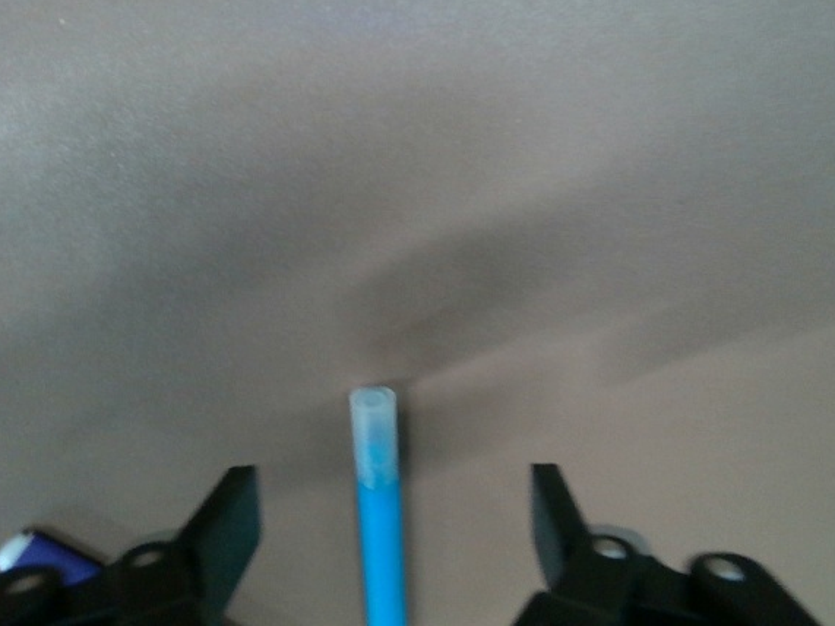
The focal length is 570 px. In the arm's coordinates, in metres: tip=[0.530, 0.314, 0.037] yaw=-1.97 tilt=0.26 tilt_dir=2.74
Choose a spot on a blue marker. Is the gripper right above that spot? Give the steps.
Blue marker: pixel (372, 402)
Where the gripper would land: (400, 404)
Offset right in the picture ≈ -0.011 m
Offset up in the picture ≈ 0.002 m
Picture right, in the arm's axes = (cos(yaw), sin(yaw)) = (cos(-1.97), sin(-1.97)) = (-0.389, -0.921)
Picture up, in the arm's axes = (-sin(yaw), cos(yaw)) = (0.921, -0.389)
Move = offset right × picture right + offset up × picture up = -0.011 × (-0.389, -0.921) + 0.002 × (0.921, -0.389) = (0.006, 0.009) m
Target = tip + move = (0.530, 0.314) + (0.006, 0.009) = (0.536, 0.323) m
Length of the move = √(0.006² + 0.009²) = 0.011 m
Lined up (within 0.02 m)? 0.011 < 0.02, so yes
